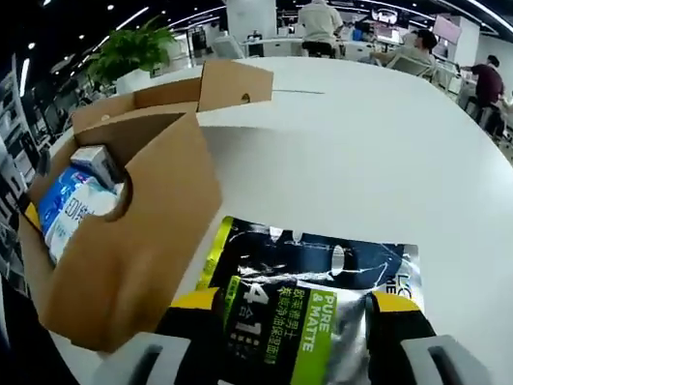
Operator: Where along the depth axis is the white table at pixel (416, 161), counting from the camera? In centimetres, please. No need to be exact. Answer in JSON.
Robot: {"answer_cm": 19}
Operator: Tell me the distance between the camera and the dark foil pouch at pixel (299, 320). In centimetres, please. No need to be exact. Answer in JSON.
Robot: {"answer_cm": 11}
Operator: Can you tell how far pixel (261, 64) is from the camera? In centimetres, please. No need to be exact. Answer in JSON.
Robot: {"answer_cm": 71}
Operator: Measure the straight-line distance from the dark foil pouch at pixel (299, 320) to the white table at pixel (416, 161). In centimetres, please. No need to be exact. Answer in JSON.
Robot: {"answer_cm": 23}
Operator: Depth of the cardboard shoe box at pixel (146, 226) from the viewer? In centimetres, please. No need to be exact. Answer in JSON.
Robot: {"answer_cm": 10}
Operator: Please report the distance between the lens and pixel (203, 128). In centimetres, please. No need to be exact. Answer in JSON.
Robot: {"answer_cm": 31}
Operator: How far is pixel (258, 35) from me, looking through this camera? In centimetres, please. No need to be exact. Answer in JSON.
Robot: {"answer_cm": 414}
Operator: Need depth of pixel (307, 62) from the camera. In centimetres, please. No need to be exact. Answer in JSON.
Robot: {"answer_cm": 68}
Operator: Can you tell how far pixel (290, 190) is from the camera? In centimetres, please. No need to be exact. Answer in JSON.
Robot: {"answer_cm": 19}
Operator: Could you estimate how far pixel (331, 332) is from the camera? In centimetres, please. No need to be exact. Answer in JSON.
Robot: {"answer_cm": 10}
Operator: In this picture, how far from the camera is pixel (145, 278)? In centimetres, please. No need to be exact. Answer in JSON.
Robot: {"answer_cm": 10}
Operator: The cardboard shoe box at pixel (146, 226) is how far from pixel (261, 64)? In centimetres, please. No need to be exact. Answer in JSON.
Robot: {"answer_cm": 81}
